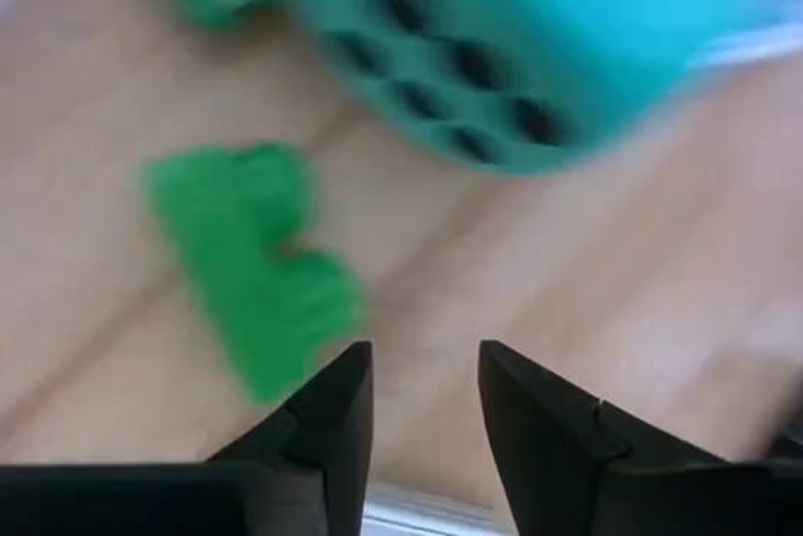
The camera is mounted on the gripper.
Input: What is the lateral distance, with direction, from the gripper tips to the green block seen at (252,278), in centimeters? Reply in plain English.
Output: The left/right displacement of the green block seen at (252,278) relative to the tool tip is 4.4 cm left.
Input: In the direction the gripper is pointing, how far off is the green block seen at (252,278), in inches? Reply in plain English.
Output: Measured along the approach axis, the fingertips are short of the green block seen at (252,278) by 1.0 in.
